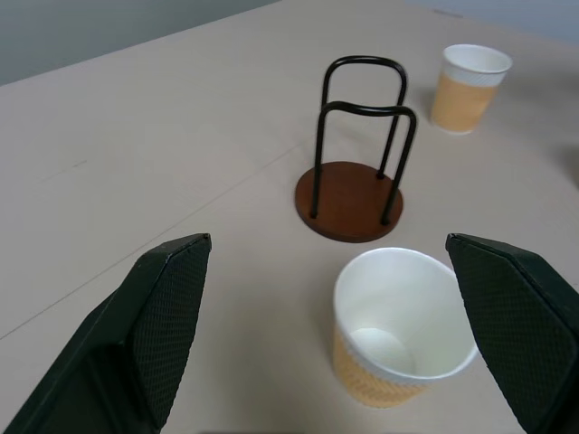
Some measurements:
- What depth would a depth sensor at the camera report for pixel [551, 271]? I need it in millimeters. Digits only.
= 71
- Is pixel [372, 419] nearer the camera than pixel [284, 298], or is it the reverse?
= pixel [372, 419]
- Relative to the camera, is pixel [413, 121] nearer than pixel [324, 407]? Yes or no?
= no
